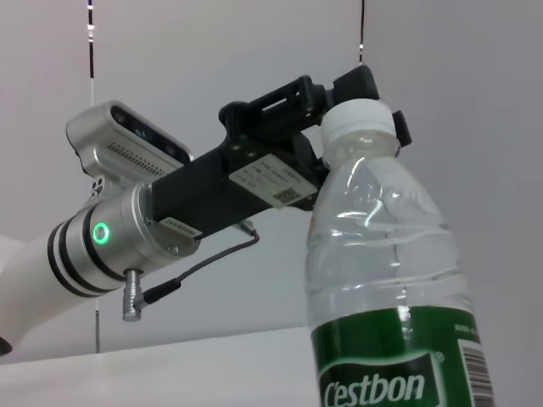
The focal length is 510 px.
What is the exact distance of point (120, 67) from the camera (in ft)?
2.312

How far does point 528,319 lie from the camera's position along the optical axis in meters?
0.556

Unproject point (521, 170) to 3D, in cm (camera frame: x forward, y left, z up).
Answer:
(55.7, -26.2, 3.7)

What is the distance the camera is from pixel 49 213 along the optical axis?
0.705 metres

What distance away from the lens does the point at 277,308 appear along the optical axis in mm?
843

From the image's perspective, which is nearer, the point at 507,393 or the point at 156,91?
the point at 507,393

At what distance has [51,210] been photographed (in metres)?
0.705

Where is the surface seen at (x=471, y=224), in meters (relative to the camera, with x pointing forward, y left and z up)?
(0.626, -0.235, -0.024)

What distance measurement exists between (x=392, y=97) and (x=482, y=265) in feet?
0.913

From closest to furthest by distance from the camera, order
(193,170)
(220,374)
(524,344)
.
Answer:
(193,170), (524,344), (220,374)

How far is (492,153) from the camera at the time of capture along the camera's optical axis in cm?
59.1

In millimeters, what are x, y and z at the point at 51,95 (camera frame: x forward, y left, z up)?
(683, 297, 144)

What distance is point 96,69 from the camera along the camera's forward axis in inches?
27.37

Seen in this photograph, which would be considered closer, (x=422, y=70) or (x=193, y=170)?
(x=193, y=170)

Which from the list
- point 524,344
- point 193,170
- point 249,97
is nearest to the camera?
point 193,170

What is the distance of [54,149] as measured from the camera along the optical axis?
2.279 ft

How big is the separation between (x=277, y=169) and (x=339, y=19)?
1.871ft

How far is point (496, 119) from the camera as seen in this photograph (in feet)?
1.914

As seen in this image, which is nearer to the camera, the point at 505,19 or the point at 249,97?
the point at 505,19

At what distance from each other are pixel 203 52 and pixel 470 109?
371 mm

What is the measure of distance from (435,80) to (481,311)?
0.969ft

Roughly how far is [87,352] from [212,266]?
8.42 inches

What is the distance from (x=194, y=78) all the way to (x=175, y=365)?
1.319 ft
